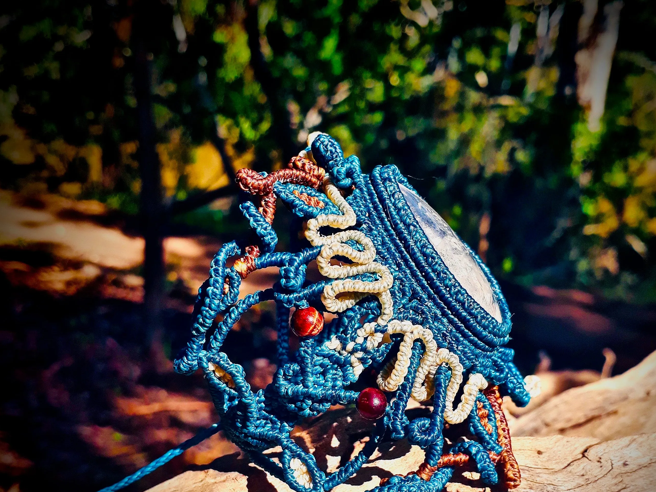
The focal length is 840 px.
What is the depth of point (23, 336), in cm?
19.2
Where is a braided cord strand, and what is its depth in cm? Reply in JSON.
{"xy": [133, 476], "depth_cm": 16.5}
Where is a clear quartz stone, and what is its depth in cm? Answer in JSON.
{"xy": [452, 252], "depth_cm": 15.5}
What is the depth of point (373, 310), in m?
0.14
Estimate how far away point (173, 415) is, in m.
0.21
